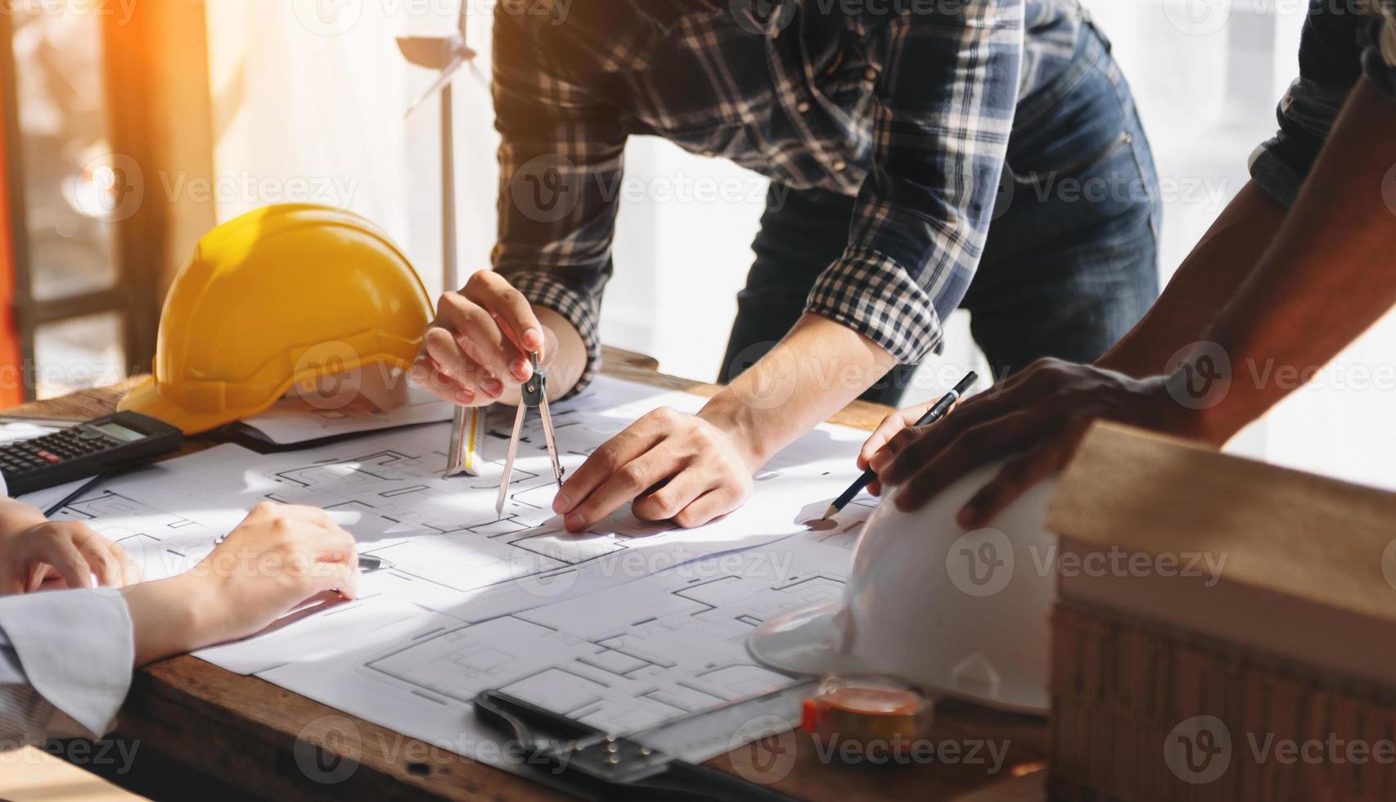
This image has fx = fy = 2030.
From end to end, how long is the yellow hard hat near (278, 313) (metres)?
0.27 meters
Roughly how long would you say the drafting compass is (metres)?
0.13 meters
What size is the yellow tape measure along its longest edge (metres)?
0.07 meters
